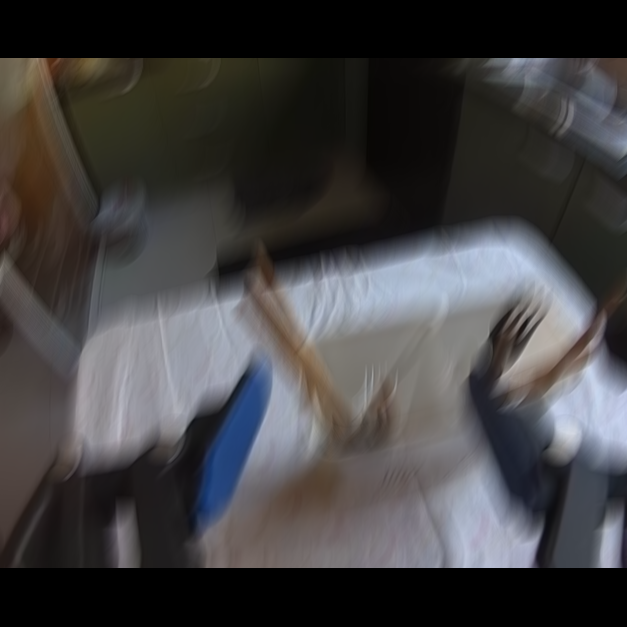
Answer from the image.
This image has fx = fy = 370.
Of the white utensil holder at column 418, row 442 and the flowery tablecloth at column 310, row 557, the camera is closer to the white utensil holder.
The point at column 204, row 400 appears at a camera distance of 33.9cm.
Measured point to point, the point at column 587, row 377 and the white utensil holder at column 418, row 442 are 27.0cm apart.
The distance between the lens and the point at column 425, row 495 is 26.4cm.
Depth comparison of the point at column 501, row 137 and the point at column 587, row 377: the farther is the point at column 501, row 137.
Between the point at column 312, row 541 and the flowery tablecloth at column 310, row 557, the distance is 1.4cm.
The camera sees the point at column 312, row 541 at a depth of 25.4cm.
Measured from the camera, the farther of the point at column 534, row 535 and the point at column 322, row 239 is the point at column 322, row 239.
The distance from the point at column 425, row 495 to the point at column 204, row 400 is 21.4cm.
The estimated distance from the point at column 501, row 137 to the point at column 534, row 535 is 78.8cm.
